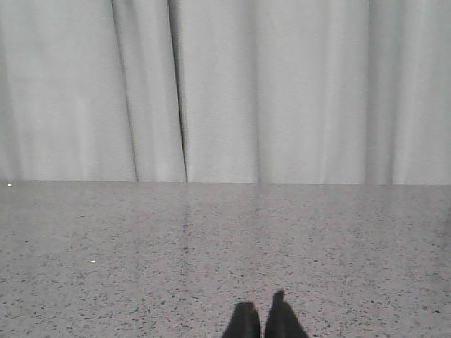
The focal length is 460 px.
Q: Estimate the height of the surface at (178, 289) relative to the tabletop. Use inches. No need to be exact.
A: 0
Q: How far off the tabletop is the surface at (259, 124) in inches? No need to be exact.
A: 3
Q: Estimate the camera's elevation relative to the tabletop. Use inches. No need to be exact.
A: 7
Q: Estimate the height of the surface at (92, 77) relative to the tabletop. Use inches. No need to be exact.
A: 6
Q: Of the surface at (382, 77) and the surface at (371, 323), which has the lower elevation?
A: surface at (371, 323)
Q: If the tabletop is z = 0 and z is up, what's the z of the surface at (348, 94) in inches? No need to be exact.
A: 5
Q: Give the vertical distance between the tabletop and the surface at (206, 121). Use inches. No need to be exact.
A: 3
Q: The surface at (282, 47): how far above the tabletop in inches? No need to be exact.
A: 7
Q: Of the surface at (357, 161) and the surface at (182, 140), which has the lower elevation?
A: surface at (357, 161)
